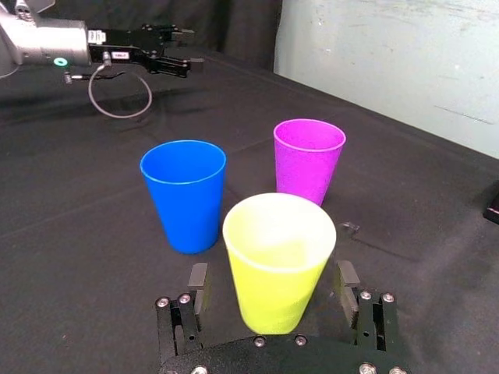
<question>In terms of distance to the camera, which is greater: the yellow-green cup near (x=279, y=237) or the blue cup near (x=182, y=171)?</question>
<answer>the blue cup</answer>
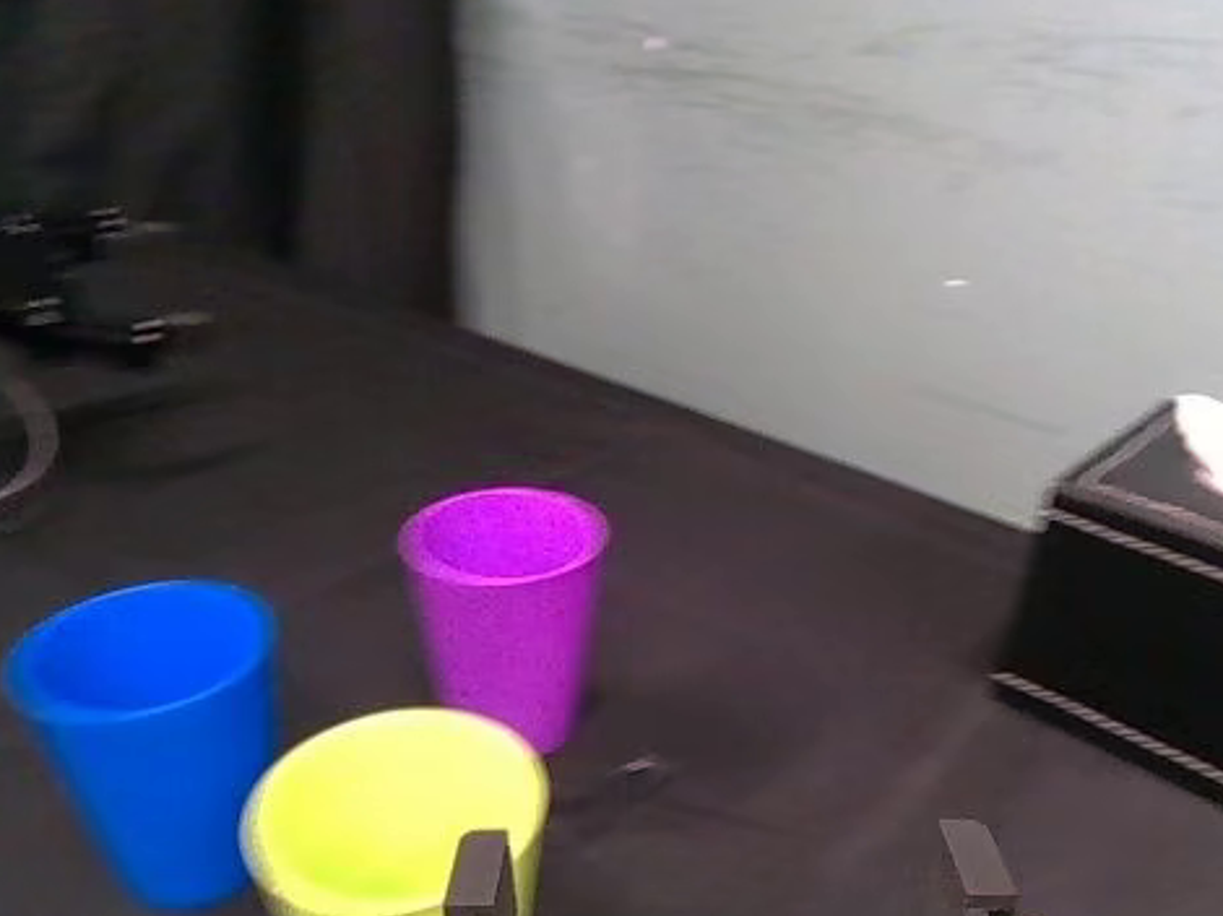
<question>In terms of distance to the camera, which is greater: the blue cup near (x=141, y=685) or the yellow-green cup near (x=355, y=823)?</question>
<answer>the blue cup</answer>
